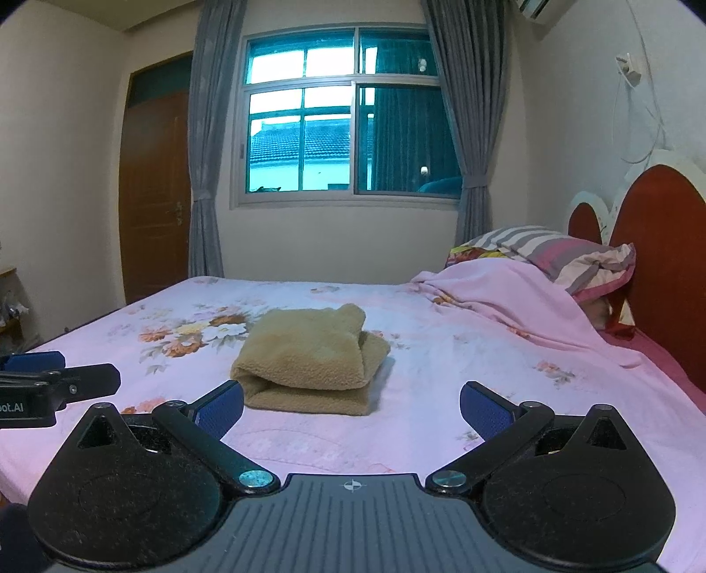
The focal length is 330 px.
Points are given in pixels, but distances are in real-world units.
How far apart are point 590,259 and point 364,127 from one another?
1740 mm

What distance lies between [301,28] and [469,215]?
1855mm

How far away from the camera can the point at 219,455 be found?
0.213 feet

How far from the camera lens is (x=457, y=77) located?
1653 millimetres

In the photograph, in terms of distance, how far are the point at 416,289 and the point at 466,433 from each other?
36.52 inches

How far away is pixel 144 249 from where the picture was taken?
2.221 meters

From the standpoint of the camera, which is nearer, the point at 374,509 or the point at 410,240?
the point at 374,509

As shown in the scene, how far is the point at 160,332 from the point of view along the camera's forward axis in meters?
0.847

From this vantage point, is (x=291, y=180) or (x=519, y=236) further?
(x=291, y=180)

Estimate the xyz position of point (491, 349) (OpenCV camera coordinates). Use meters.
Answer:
(0.335, 0.098, 0.754)

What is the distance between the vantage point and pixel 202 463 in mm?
62

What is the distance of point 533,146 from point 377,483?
88.97 inches

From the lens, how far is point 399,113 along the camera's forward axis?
1956 mm

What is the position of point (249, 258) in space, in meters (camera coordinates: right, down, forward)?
(-0.723, -0.352, 2.183)

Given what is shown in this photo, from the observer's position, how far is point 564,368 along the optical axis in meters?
0.656

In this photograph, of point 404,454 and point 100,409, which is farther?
point 404,454

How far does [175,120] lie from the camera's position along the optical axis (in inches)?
77.64
